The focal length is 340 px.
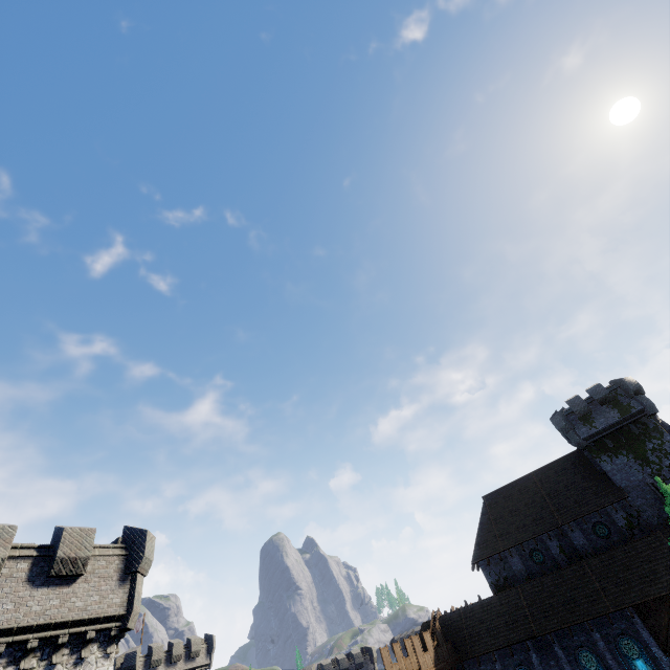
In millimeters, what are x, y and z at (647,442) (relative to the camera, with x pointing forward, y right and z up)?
(29641, 27649, -9494)

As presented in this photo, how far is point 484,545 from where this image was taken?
34.1 m

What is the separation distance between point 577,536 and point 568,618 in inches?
258

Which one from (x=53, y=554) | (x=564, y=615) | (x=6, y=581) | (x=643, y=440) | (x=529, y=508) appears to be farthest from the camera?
(x=529, y=508)

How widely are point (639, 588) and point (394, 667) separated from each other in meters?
19.4

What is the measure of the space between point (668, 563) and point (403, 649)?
55.4m

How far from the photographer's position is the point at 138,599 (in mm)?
16062

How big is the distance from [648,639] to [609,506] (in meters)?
9.00

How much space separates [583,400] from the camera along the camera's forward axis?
33.0 metres

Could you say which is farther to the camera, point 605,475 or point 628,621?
point 605,475

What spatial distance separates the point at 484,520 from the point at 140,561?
33.6 metres

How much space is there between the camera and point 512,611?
28797 millimetres

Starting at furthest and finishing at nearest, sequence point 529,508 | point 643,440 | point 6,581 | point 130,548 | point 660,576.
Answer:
point 529,508, point 643,440, point 660,576, point 130,548, point 6,581

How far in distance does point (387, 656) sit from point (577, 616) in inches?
593

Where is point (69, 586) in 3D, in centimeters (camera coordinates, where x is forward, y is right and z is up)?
(1445, -1144, -1086)

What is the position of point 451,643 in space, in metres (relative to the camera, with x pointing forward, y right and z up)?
(30.22, 10.53, -27.81)

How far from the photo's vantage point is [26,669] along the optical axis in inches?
491

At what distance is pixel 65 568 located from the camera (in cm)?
1443

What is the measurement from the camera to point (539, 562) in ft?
101

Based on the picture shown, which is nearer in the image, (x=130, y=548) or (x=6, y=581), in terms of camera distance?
(x=6, y=581)

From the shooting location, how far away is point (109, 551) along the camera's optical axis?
16.2 metres

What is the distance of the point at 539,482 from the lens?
35.2 meters

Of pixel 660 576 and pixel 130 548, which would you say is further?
pixel 660 576
